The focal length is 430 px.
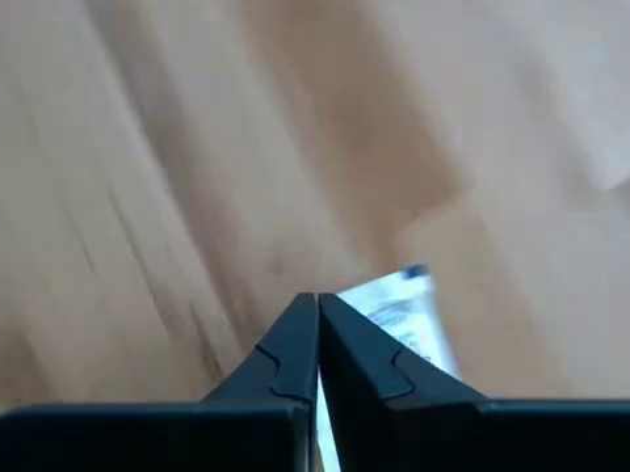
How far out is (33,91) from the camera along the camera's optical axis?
0.437 ft

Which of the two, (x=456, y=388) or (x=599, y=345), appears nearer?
(x=456, y=388)

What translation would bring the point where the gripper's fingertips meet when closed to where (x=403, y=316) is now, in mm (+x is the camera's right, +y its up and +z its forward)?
(26, -7, 27)

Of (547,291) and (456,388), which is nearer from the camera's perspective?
(456,388)

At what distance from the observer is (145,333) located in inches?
5.05

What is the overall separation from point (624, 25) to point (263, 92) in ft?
0.427

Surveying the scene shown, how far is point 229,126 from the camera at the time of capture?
0.139m

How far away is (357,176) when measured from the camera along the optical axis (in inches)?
5.56

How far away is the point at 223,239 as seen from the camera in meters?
0.134

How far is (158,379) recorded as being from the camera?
127mm

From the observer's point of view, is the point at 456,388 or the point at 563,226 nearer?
the point at 456,388

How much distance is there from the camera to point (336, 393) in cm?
8.1

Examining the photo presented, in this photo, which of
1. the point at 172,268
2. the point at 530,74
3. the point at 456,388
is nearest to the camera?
the point at 456,388

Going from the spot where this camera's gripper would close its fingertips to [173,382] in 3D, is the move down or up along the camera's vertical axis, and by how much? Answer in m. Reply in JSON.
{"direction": "down", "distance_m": 0.026}

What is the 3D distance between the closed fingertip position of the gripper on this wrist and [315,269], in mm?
28

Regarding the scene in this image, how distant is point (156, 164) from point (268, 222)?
0.135ft

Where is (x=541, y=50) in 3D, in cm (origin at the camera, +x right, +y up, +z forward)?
(7.9, 6.5, 15.4)

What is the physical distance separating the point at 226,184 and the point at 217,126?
2.0 centimetres

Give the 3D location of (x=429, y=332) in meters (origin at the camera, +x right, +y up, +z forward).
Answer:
(0.036, -0.031, 0.137)

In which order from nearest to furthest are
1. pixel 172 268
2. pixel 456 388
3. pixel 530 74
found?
1. pixel 456 388
2. pixel 172 268
3. pixel 530 74

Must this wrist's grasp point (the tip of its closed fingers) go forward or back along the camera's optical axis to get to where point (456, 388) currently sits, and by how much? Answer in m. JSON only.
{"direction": "back", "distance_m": 0.048}

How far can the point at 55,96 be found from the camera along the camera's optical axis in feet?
0.439

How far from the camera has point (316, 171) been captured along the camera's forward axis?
0.140 m

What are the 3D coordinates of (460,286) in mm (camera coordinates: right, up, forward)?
(46, -16, 140)

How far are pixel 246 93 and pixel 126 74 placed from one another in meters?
0.041

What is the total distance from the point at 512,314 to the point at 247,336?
0.280ft

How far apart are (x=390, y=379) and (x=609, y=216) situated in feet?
0.409
